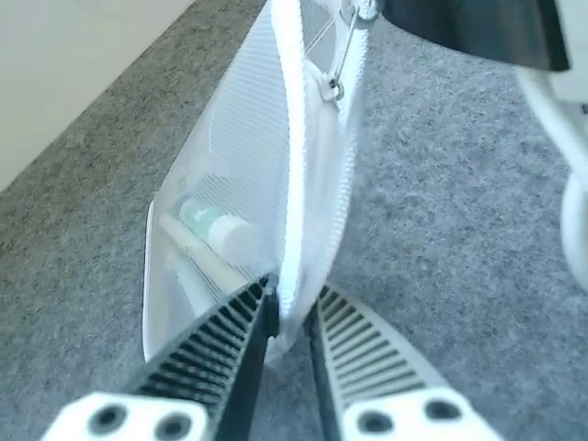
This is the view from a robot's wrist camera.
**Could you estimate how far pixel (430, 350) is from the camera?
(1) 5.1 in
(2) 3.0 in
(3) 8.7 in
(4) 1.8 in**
3

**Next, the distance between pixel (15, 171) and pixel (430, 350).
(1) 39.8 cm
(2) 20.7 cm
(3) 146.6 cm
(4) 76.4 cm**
1

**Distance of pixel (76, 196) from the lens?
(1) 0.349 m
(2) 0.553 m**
1

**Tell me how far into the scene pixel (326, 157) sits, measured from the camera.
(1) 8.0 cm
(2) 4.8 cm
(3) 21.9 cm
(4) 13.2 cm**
4

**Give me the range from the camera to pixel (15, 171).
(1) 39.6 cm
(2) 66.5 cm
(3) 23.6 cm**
1

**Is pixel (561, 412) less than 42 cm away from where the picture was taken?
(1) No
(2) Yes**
2

